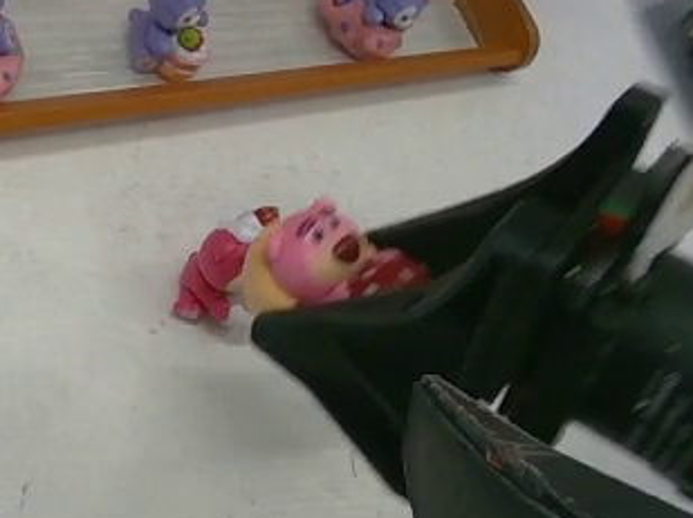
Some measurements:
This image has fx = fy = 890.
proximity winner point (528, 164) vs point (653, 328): Point (653, 328).
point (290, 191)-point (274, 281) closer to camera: Point (274, 281).
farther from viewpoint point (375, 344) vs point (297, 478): Point (297, 478).
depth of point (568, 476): 101 mm.
